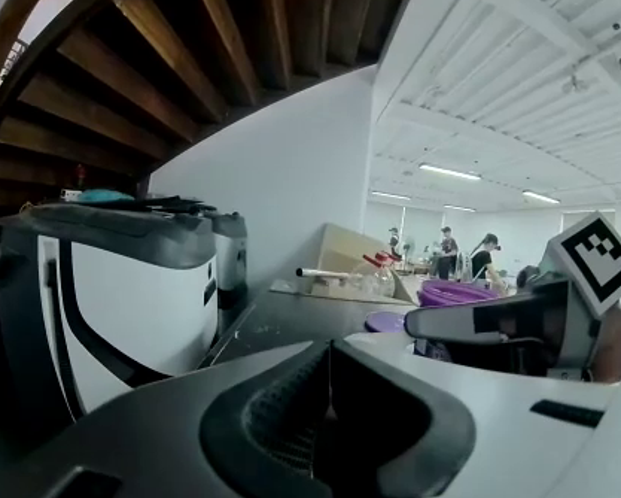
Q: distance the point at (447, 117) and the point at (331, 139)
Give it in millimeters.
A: about 1691 mm
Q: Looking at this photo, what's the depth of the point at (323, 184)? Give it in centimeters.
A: about 165.2 cm
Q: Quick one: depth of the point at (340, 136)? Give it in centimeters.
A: about 159.8 cm
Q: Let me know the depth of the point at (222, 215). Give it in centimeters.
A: about 123.4 cm
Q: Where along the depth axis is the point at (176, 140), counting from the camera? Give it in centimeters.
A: about 145.0 cm
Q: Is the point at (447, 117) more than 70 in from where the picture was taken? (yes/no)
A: yes
